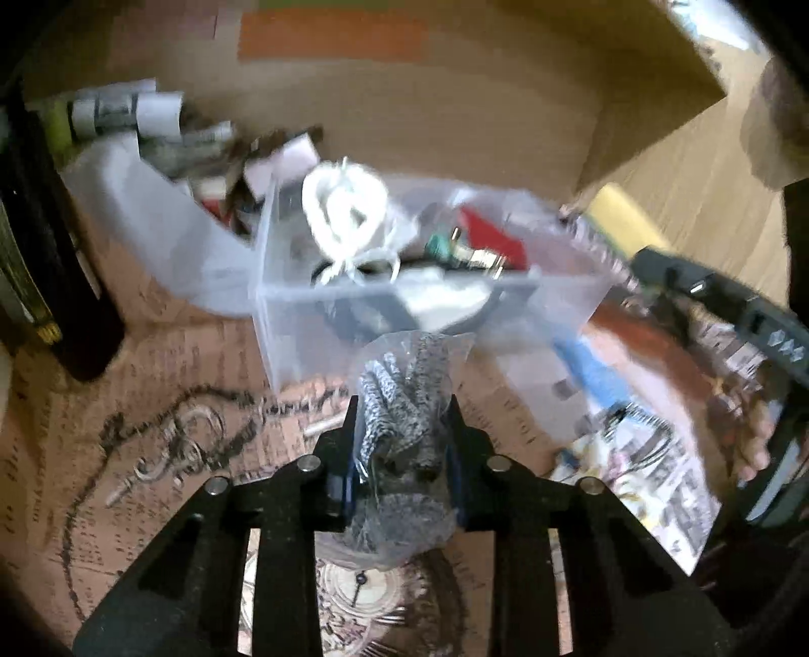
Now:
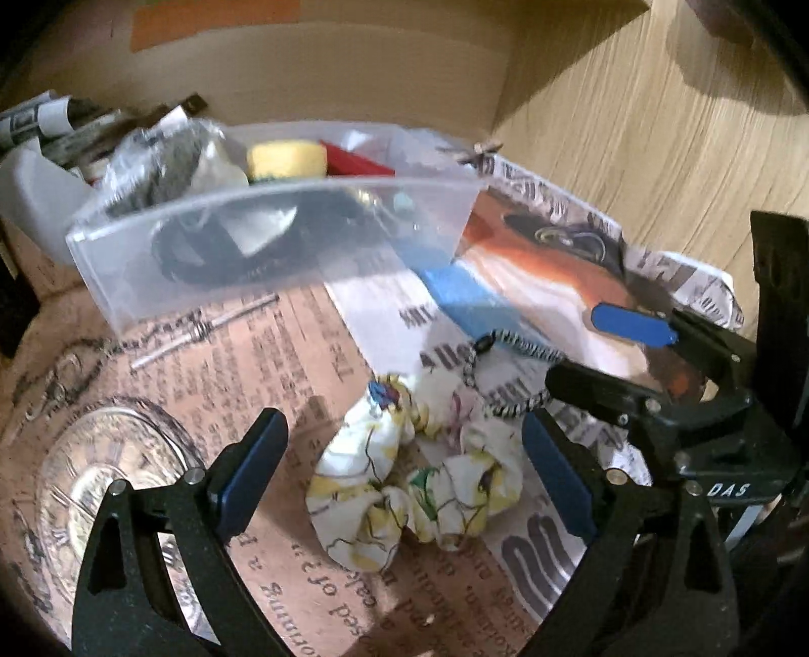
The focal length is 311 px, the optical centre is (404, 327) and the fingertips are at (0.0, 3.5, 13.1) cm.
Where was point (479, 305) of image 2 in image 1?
[603, 377]
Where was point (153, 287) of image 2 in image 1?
[323, 348]
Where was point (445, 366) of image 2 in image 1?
[594, 432]
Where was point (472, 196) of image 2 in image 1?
[603, 291]
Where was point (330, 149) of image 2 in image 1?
[473, 219]
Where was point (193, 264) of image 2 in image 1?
[373, 330]
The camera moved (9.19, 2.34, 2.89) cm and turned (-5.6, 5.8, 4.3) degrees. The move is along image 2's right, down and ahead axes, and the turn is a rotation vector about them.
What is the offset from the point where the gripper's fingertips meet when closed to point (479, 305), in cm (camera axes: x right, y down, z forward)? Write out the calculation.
Match in image 1: (603, 377)
Lens distortion: too large to triangulate
Depth by eye ≈ 20.5 cm
Right of the camera = (x - centre x) * depth / focal length = (479 - 404) * 20.5 / 311 = 4.9 cm
Down from the camera = (y - centre y) * depth / focal length = (305 - 327) * 20.5 / 311 = -1.5 cm
From the fingertips = (right, down, depth) - fingertips = (4.9, -1.5, 20.5) - (0.0, 3.5, 13.1) = (4.9, -5.0, 7.4) cm
Between the fingers? no
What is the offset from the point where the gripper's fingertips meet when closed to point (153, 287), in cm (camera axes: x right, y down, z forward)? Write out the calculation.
Match in image 1: (323, 348)
Lens distortion: too large to triangulate
Depth by eye ≈ 13.4 cm
Right of the camera ≈ -14.4 cm
Down from the camera ≈ -2.3 cm
From the fingertips = (right, down, depth) - fingertips = (-14.4, -2.3, 13.4) - (0.0, 3.5, 13.1) = (-14.4, -5.8, 0.3) cm
Between the fingers? no
